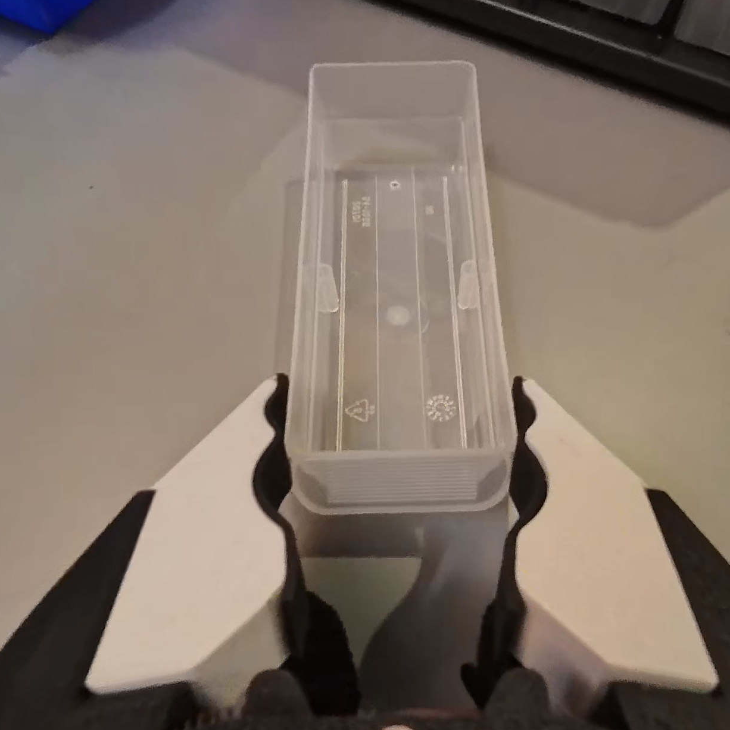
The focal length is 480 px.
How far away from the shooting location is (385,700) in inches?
4.73

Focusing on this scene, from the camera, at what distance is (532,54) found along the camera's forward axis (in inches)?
9.64

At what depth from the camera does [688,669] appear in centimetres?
5.3

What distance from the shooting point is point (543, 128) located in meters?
0.222

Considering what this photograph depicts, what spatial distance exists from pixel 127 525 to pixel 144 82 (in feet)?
0.732

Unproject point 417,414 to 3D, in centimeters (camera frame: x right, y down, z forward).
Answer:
(1.8, 1.8, 15.8)

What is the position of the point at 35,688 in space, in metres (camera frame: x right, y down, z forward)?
(-0.040, 0.041, 0.058)

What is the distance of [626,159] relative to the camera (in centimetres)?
21.2

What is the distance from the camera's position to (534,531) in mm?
76

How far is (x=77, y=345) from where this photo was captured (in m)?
0.178

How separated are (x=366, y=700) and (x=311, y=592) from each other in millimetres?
33

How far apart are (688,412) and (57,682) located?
7.12 inches

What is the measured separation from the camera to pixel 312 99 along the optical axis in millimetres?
188

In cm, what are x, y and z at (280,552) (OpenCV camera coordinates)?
(-1.3, 3.1, 7.5)

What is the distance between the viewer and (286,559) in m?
0.074
